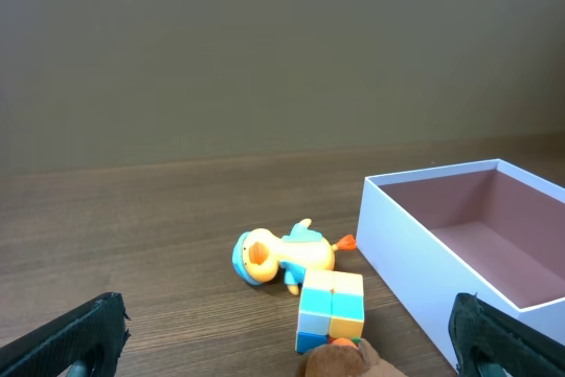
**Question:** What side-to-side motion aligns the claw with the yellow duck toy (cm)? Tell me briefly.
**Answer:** It comes to 1.6 cm to the left.

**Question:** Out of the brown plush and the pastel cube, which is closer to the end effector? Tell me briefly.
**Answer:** Should be the brown plush.

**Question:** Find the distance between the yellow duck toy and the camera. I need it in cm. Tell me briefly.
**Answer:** I'd say 32.4 cm.

